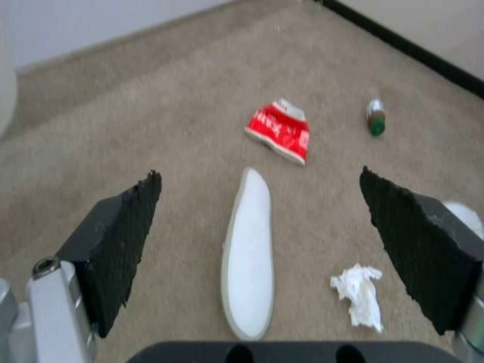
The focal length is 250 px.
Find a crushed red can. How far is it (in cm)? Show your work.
Pixel: (278, 125)
Endpoints: (257, 111), (308, 142)
Size in the image = √((308 - 257)² + (142 - 111)²) = 60 px
Real size ≈ 14.4 cm
Depth = focal length · real size / size in the image = 250 · 14.4 / 60 = 60.0 cm
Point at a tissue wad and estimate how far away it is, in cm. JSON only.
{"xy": [355, 286], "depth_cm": 43.1}
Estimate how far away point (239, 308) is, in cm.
35.9
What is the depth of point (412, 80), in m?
1.054
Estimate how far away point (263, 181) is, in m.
0.525
